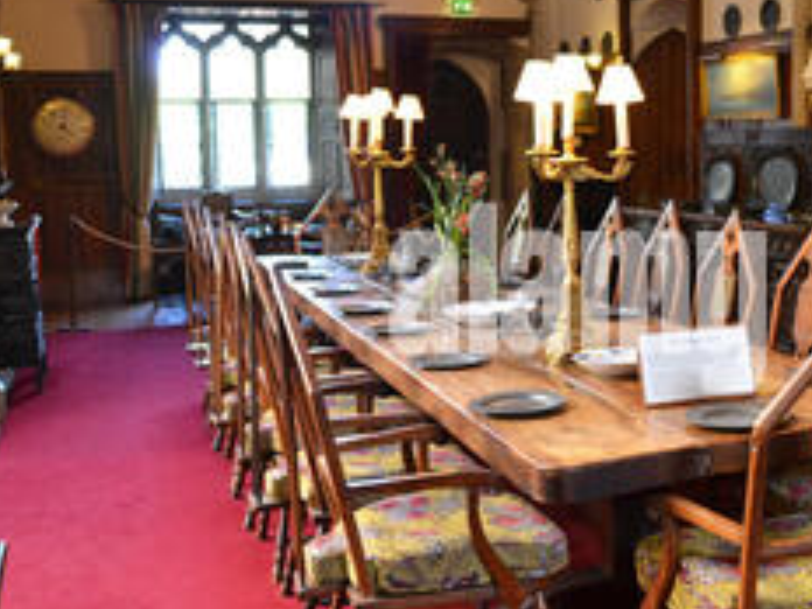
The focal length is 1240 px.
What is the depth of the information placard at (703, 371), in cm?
326.0
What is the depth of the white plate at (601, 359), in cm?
374.8
